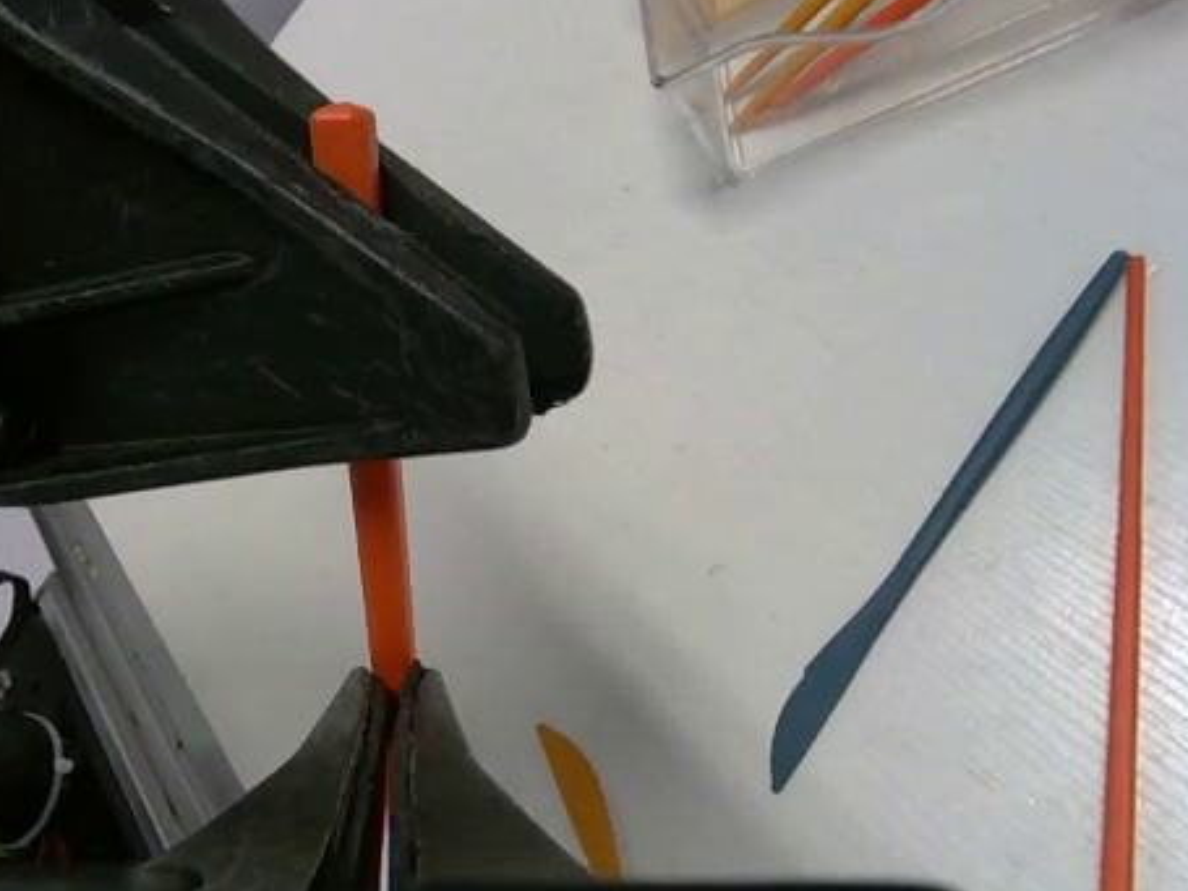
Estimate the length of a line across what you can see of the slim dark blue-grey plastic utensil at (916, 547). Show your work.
True size ~ 18.3 cm
Edge pixels: (770, 765), (1113, 253)
Size in the image = sqrt((1113 - 770)**2 + (765 - 253)**2) = 616 px
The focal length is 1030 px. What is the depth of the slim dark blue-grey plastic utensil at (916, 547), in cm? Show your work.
Distance from the camera = focal length * true size / size in the image = 1030 * 18.3 / 616 = 30.6 cm
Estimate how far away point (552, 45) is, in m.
0.471
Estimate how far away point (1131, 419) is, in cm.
28.6
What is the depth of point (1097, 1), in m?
0.328
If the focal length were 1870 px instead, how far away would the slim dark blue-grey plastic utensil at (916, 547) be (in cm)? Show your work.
Distance from the camera = focal length * true size / size in the image = 1870 * 18.3 / 616 = 55.6 cm
